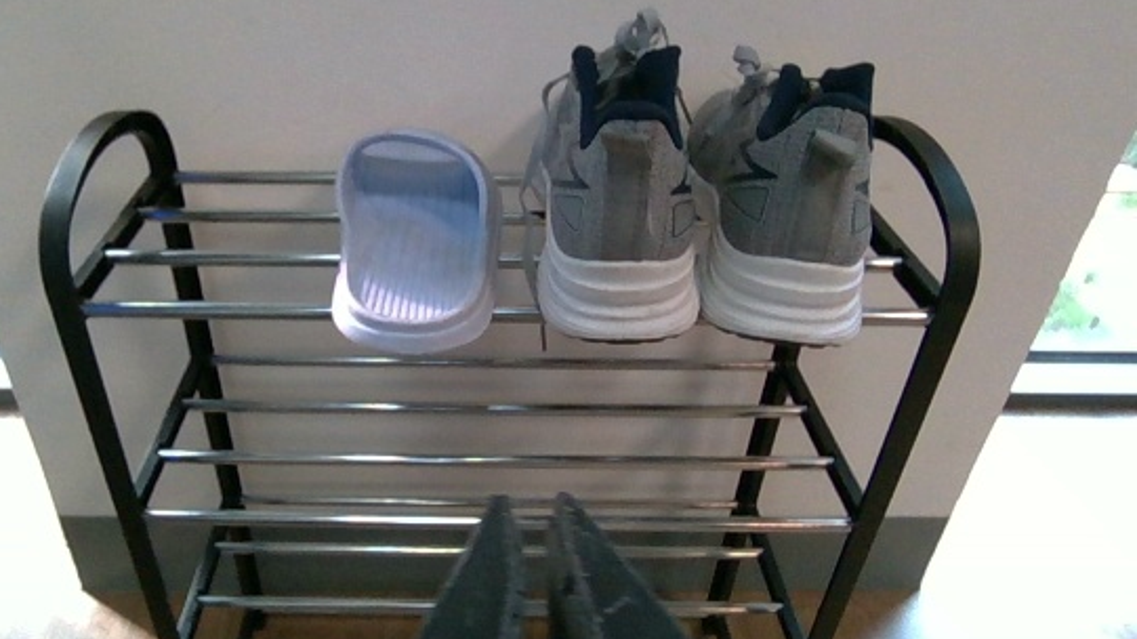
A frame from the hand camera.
Question: I want to know how far the pale blue slipper is from the camera.
A. 479 millimeters
B. 1039 millimeters
Answer: A

Question: To pick up the pale blue slipper, how wide is it across?
A. 55 millimeters
B. 88 millimeters
Answer: B

